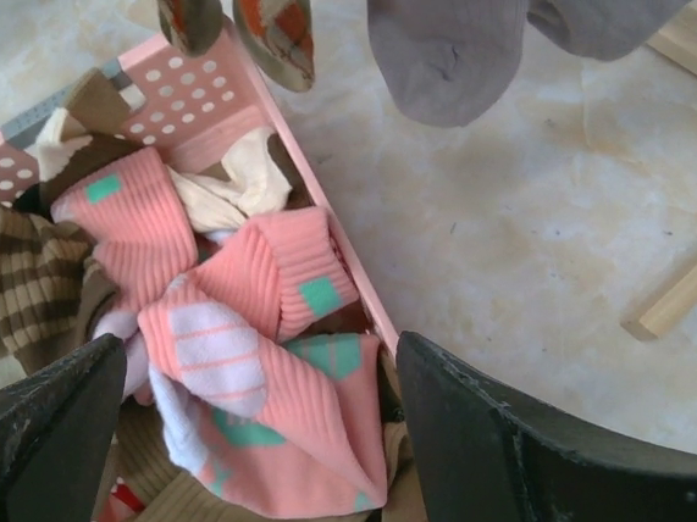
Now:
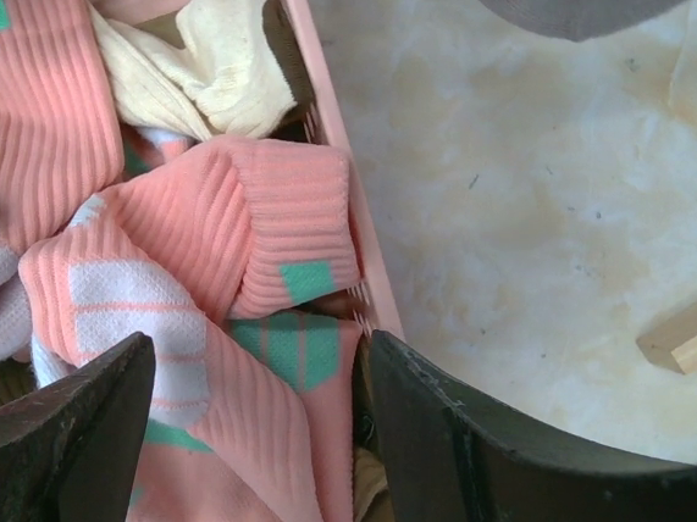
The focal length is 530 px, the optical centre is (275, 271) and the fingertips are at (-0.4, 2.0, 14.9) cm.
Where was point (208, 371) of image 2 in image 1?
[262, 364]
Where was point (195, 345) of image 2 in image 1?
[252, 348]
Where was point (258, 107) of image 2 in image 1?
[272, 197]
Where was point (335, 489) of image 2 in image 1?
[367, 445]
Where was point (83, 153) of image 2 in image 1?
[171, 252]
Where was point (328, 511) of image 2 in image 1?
[363, 459]
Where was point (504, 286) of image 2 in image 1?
[497, 300]
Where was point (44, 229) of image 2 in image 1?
[151, 298]
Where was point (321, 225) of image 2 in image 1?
[315, 251]
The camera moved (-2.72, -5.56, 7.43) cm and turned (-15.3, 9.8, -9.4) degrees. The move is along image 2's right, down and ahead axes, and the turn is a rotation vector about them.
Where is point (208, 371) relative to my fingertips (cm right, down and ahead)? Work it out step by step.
In image 1: (262, 364)
Lens distortion: small
Without the rotation = (262, 364) rotated by (15.3, -9.8, 9.4) degrees = (167, 211)
Shift in y = 211 − 371 = -160 px
Pixels from centre = 211 − 271 = -60 px
Depth = (focal length × move down − pixels from centre × move ahead) ÷ shift = (530 × (-5.56) − (-60) × 7.43) ÷ (-160) = (-2946.8 − (-445.8)) ÷ (-160) = -2501 ÷ (-160) = 15.6 cm
Right of the camera = (x − centre x) × depth ÷ focal length = (208 − 275) × 15.6 ÷ 530 = -2.0 cm
Down from the camera = (y − centre y) × depth ÷ focal length = (371 − 271) × 15.6 ÷ 530 = 2.9 cm
Offset = (right, down, depth) − fingertips = (-2.0, 2.9, 15.6) − (-0.4, 2.0, 14.9) = (-1.6, 0.9, 0.7) cm
Would the fingertips close on that exact spot? maybe
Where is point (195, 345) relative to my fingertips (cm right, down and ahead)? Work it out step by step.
In image 1: (252, 348)
Lens distortion: small
Without the rotation = (252, 348) rotated by (15.3, -9.8, 9.4) degrees = (159, 193)
Shift in y = 193 − 345 = -152 px
Pixels from centre = 193 − 271 = -78 px
Depth = (focal length × move down − pixels from centre × move ahead) ÷ shift = (530 × (-5.56) − (-78) × 7.43) ÷ (-152) = (-2946.8 − (-579.54)) ÷ (-152) = -2367.26 ÷ (-152) = 15.6 cm
Right of the camera = (x − centre x) × depth ÷ focal length = (195 − 275) × 15.6 ÷ 530 = -2.4 cm
Down from the camera = (y − centre y) × depth ÷ focal length = (345 − 271) × 15.6 ÷ 530 = 2.2 cm
Offset = (right, down, depth) − fingertips = (-2.4, 2.2, 15.6) − (-0.4, 2.0, 14.9) = (-2.0, 0.2, 0.7) cm
Would the fingertips close on that exact spot? yes
